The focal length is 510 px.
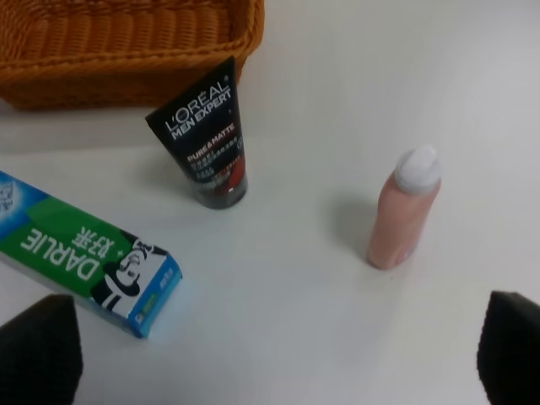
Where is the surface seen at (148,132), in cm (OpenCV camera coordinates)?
(-11.7, -7.0, 49.4)

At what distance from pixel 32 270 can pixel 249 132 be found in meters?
0.222

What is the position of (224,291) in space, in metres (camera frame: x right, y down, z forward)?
(-0.036, 0.069, 0.406)

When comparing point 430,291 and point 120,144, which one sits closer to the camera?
point 430,291

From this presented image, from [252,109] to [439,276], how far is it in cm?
23.4

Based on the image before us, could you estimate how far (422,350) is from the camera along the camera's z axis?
14.59 inches

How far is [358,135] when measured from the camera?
47.2cm

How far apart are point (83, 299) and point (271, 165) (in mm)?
195

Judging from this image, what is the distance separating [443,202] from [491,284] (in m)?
0.077

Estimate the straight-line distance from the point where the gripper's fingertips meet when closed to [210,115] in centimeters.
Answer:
26.7

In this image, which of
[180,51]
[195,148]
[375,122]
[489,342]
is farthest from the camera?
[375,122]

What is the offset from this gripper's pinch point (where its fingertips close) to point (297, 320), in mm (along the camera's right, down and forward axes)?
(17, 57, 270)

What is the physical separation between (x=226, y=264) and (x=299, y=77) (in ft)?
0.702

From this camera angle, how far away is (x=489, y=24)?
53.1 centimetres

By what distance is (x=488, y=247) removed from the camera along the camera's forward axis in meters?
0.406

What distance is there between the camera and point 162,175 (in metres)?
0.468

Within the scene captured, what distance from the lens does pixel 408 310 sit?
38.6cm

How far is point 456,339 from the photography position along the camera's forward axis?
0.373 meters

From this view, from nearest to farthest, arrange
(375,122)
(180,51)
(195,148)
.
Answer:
1. (195,148)
2. (180,51)
3. (375,122)

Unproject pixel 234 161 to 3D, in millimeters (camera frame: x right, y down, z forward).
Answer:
(-27, -35, 407)

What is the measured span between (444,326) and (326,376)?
0.310 ft

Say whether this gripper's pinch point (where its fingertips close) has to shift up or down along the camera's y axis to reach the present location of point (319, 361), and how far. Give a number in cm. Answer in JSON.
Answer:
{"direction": "down", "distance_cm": 8.3}

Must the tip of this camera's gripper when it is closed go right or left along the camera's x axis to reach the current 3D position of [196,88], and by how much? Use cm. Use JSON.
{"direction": "left", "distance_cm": 5.4}

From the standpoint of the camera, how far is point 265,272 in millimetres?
411

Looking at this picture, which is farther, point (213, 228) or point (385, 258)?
point (213, 228)

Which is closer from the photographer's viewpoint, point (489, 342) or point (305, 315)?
point (489, 342)

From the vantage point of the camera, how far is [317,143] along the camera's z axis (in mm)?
472
